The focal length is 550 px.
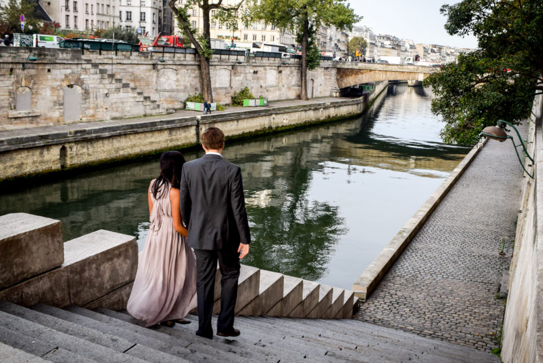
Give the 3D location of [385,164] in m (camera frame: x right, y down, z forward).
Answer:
(5.49, -0.82, 26.50)

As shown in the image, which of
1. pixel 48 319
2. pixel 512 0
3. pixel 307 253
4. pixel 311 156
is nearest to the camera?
pixel 48 319

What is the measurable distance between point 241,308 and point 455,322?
4617mm

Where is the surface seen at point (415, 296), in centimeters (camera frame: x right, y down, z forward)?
(245, 195, 938)

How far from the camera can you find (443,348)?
6.60 metres

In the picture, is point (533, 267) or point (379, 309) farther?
point (379, 309)

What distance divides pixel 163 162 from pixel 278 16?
1357 inches

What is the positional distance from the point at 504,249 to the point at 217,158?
994cm

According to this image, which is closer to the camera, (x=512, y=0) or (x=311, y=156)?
(x=512, y=0)

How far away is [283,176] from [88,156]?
7726mm

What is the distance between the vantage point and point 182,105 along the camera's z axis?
3148cm

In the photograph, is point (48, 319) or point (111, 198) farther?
point (111, 198)

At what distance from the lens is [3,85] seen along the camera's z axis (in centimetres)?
2075

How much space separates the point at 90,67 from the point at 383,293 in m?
19.3

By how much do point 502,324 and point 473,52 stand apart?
10.3m

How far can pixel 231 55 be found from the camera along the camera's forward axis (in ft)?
116

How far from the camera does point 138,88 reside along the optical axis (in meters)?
27.6

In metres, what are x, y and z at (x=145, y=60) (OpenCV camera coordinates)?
(-6.31, -6.04, 27.87)

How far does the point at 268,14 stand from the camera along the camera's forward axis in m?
35.6

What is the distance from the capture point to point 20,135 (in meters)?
19.2

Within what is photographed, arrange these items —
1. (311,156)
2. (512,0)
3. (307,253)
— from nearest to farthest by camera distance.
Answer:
(307,253) < (512,0) < (311,156)

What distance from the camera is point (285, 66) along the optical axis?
41.7 metres

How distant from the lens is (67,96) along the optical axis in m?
23.6
